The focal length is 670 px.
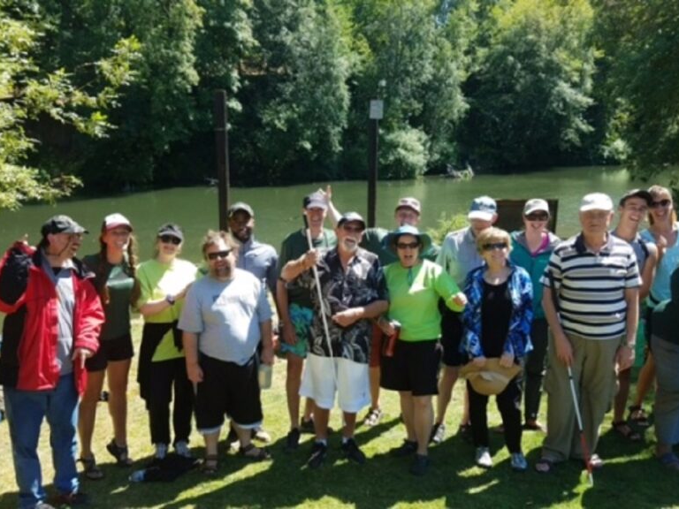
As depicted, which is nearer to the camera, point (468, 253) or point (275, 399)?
point (468, 253)

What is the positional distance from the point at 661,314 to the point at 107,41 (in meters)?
26.0

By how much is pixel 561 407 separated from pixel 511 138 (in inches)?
1584

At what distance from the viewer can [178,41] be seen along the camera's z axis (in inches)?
1077

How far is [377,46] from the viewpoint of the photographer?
38.3 metres

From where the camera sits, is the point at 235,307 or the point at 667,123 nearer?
the point at 235,307

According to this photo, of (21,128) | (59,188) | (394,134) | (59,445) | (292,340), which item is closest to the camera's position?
(59,445)

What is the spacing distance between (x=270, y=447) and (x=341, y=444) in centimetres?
50

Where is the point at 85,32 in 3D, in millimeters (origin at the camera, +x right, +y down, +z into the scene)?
(-10055, -8795, 26583)

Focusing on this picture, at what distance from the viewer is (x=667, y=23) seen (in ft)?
43.4

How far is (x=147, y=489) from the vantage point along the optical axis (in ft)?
13.5

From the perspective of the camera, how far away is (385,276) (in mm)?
4278

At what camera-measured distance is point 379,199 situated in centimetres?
2733

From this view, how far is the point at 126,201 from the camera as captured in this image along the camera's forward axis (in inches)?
1038

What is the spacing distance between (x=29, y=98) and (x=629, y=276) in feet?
25.3

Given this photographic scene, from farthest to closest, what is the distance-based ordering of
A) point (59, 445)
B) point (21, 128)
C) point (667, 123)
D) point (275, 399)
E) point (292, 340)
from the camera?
point (667, 123)
point (21, 128)
point (275, 399)
point (292, 340)
point (59, 445)

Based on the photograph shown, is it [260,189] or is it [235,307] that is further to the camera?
[260,189]

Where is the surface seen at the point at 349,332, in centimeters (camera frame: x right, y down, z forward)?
(6, 50, 426)

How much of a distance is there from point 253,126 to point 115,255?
29.3 meters

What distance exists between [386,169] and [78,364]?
3224cm

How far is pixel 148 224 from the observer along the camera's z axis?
2139 centimetres

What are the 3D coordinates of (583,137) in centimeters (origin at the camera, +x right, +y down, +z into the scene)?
(1627, -780, 4482)

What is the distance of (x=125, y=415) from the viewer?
4.48 meters
